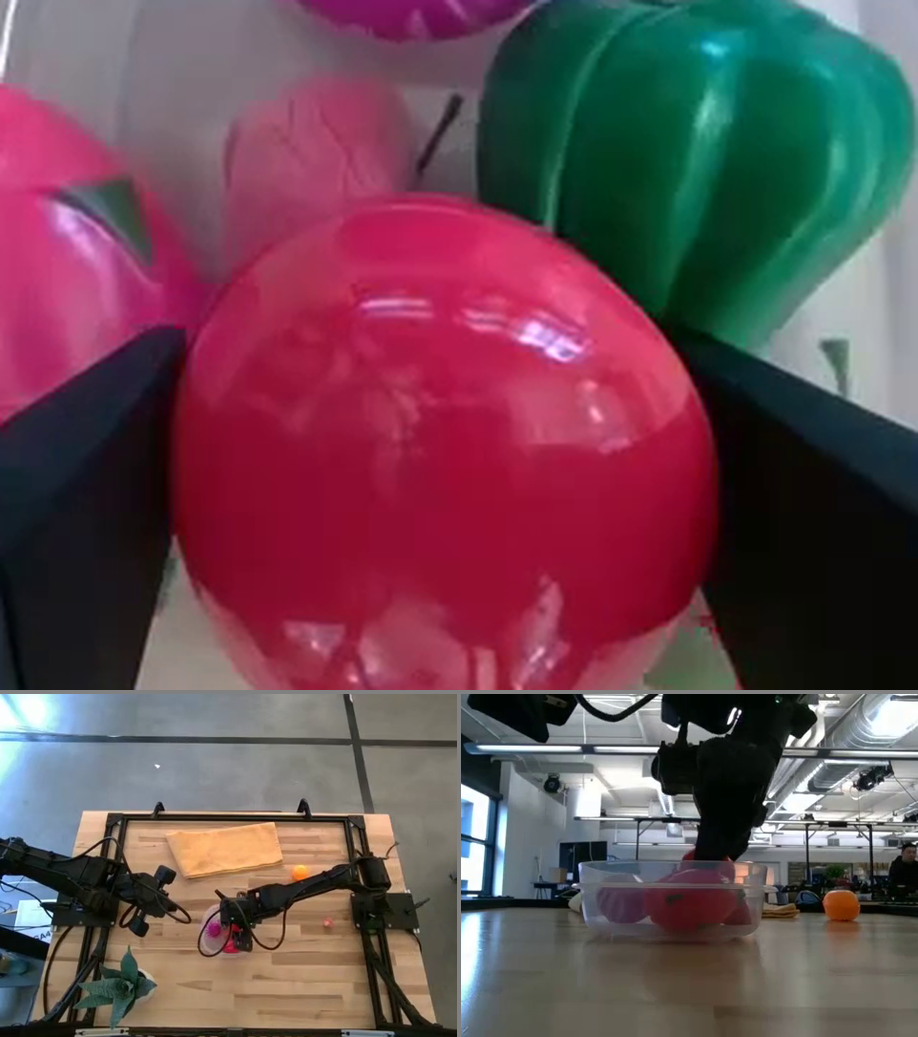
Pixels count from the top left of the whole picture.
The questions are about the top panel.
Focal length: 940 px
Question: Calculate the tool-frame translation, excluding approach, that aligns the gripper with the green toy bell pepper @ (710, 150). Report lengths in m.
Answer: 0.029 metres right, 0.028 metres up

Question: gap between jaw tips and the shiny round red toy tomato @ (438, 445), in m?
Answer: 0.033 metres

